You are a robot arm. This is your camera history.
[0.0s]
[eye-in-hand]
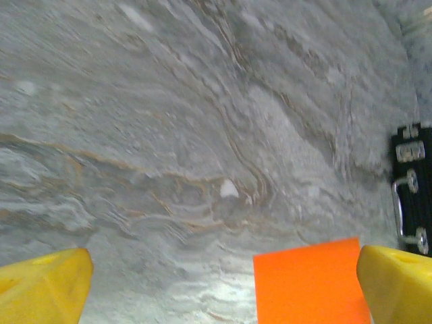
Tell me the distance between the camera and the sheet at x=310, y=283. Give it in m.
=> Depth: 0.299 m.
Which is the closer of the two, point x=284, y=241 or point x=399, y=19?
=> That would be point x=284, y=241.
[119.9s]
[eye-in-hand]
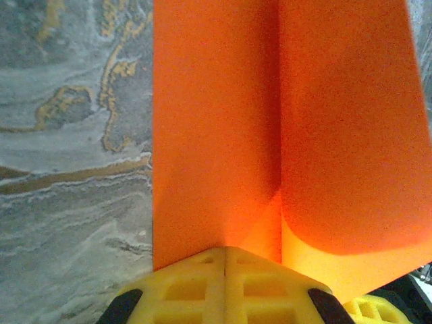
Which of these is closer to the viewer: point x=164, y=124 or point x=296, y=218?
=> It looks like point x=164, y=124 is nearer.
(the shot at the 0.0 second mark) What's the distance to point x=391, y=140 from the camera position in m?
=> Its depth is about 0.477 m.
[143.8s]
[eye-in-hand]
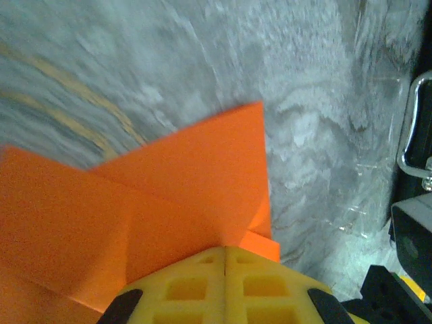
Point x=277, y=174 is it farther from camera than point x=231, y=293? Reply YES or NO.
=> YES.
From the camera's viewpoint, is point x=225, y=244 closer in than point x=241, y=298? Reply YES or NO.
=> NO.
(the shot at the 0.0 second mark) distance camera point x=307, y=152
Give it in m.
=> Around 0.342 m.
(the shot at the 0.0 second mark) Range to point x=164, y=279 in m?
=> Somewhere near 0.208 m.
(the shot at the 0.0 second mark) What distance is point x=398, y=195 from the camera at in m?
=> Close to 0.448 m.
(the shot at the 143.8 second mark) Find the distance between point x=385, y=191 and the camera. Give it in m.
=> About 0.283 m.
